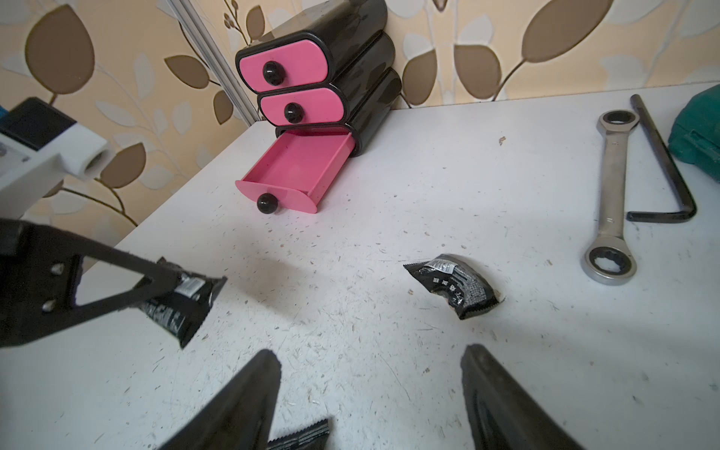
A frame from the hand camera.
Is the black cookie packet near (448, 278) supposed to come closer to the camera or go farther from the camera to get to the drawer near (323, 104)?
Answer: Farther.
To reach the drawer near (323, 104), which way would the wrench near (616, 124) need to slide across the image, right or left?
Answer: Left.
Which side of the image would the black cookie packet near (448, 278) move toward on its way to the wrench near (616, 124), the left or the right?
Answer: Right.
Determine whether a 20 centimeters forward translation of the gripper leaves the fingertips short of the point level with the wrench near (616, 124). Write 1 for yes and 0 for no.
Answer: 1
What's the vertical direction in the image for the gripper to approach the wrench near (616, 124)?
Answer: Up.
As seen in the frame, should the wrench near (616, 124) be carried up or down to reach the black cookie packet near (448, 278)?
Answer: Down.
